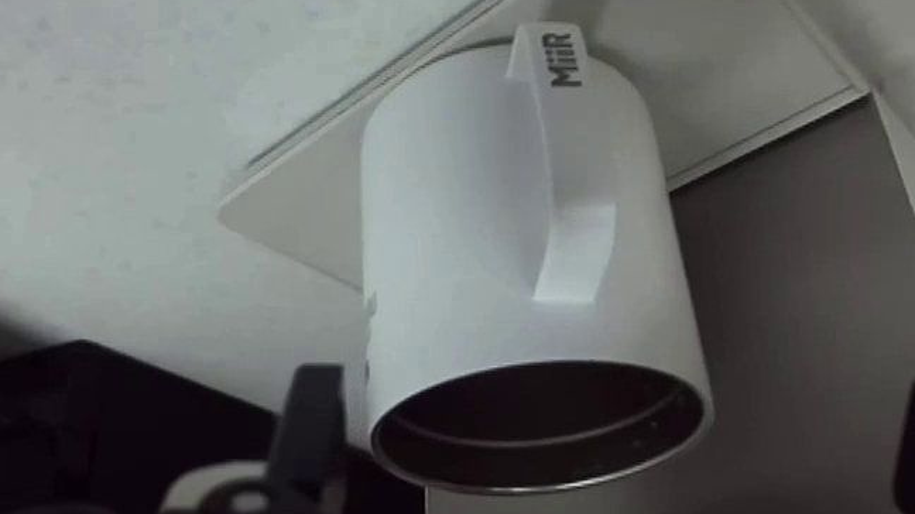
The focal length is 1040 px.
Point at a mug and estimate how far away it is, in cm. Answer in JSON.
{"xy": [501, 189], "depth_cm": 23.8}
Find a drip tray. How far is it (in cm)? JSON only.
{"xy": [725, 23], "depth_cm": 27.4}
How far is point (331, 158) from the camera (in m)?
0.313
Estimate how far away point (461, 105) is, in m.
0.259
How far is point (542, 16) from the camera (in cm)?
26.9
